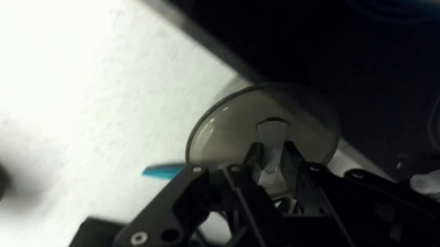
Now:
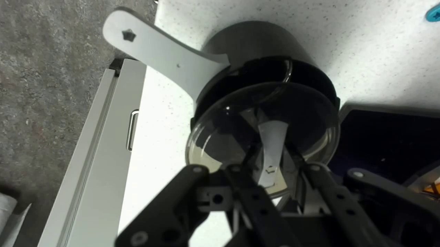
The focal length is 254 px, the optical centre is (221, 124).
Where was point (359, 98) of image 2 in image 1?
[104, 217]
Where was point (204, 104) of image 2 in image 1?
moved
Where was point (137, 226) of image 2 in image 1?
on the gripper
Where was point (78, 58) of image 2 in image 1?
out of view
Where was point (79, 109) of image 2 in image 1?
out of view
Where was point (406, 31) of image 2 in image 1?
[129, 176]
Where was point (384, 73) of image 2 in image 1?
[122, 202]
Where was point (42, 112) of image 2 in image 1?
out of view
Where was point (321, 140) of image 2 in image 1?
moved
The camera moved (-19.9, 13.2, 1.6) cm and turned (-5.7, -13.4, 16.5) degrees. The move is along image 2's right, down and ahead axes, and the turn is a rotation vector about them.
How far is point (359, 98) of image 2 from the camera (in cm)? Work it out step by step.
Match in image 1: (104, 217)
Lens distortion: small
With the camera's turn undone = (104, 217) rotated by (5.7, 13.4, -16.5) degrees = (196, 203)
Parallax in x = 196 - 359 = -163 px
Pixels from centre = 196 - 221 = -25 px
Depth = (focal length · move right - pixels from centre · move ahead) / parallax = (254 · (-19.9) - (-25) · 1.6) / (-163) = (-5054.6 - (-40)) / (-163) = -5014.6 / (-163) = 30.8 cm
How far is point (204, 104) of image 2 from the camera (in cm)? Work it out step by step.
Match in image 1: it moved, so can't triangulate
Estimated depth ≈ 17.3 cm
